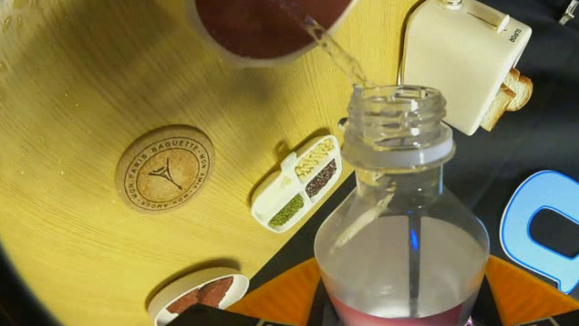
depth of pixel (480, 214) (cm): 55.6
camera range gap pixel (551, 245) over pixel (428, 290) (cm): 39.0
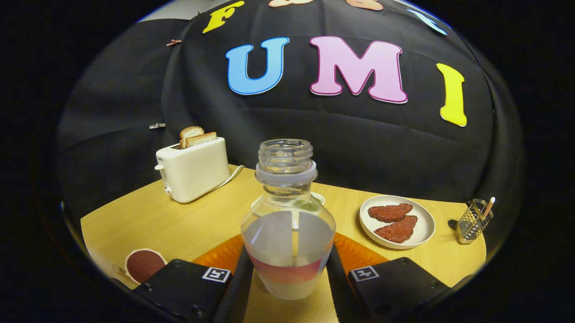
depth of the wooden table at (194, 219) (cm): 32.5
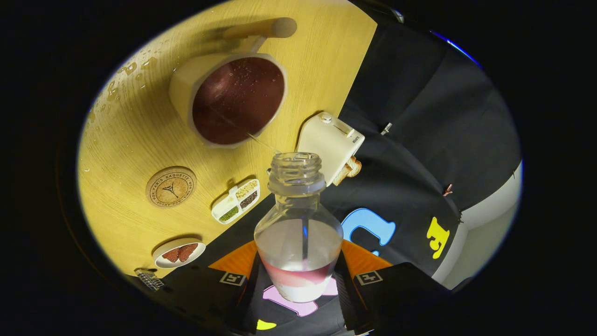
depth of pixel (356, 143) (cm): 38.1
